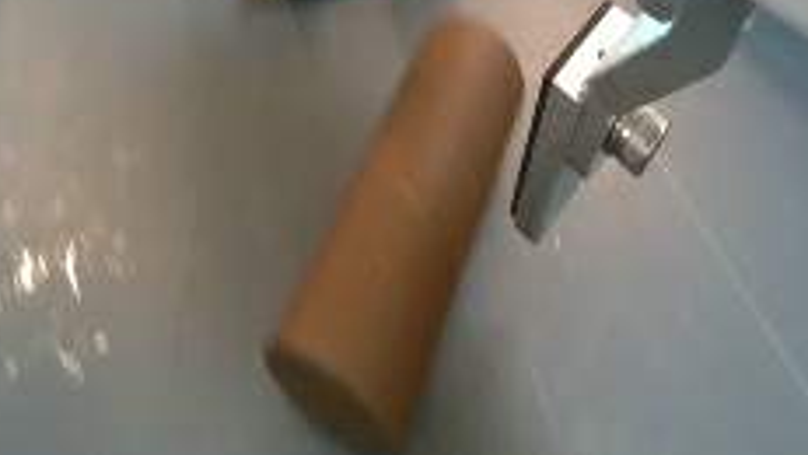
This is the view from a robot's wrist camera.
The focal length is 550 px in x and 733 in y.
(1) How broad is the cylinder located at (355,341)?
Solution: About 3.6 cm
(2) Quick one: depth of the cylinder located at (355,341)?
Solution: About 12.9 cm
